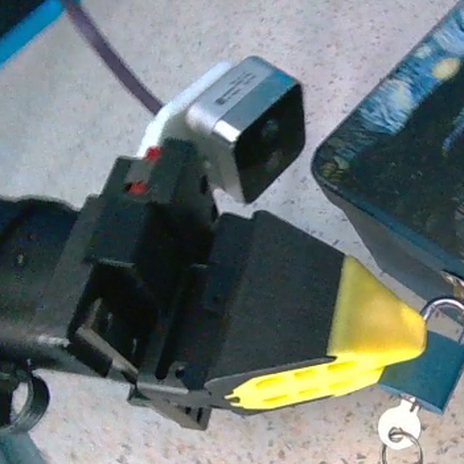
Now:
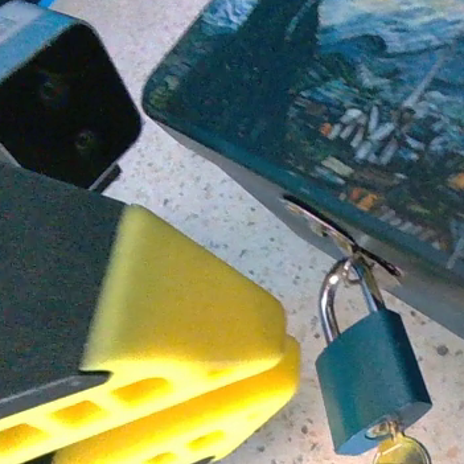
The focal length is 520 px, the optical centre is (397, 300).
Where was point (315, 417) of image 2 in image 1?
hidden
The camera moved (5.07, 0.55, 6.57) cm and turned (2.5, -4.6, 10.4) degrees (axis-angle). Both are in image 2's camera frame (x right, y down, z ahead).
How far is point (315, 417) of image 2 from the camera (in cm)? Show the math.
Match in image 1: hidden, so can't triangulate
Estimated depth ≈ 16.8 cm
